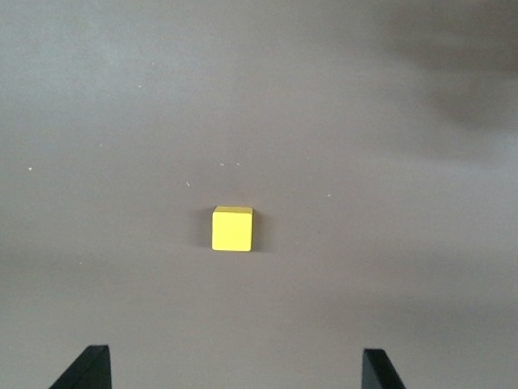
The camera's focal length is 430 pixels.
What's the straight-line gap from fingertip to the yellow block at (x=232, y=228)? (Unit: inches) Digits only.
15.1
